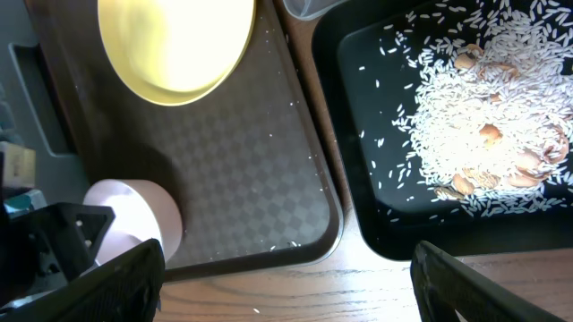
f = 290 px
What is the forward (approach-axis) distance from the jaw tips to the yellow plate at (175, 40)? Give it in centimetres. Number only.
24.6

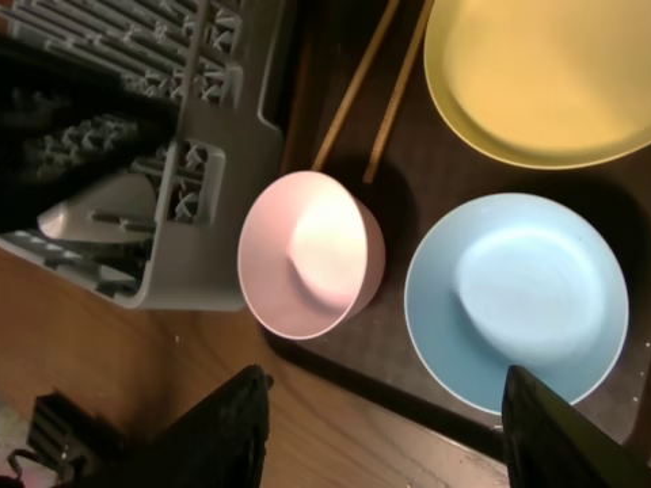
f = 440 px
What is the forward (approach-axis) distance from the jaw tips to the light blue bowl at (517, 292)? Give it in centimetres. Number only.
16.7

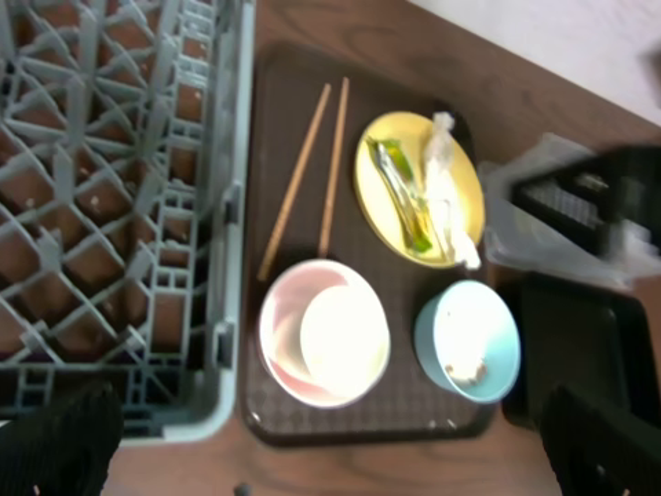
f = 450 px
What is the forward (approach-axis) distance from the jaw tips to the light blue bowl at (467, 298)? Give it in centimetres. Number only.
34.3

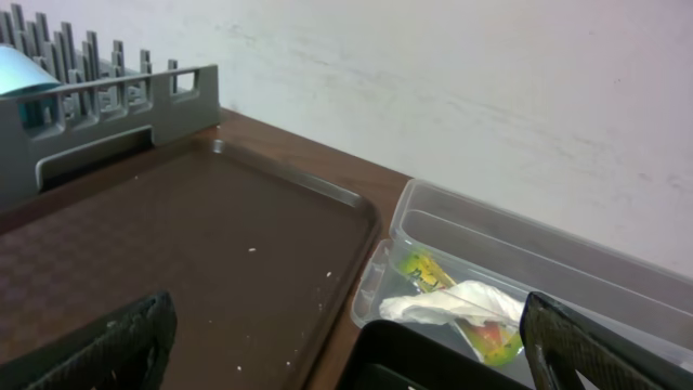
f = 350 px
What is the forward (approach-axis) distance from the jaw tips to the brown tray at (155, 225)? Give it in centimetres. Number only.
23.3

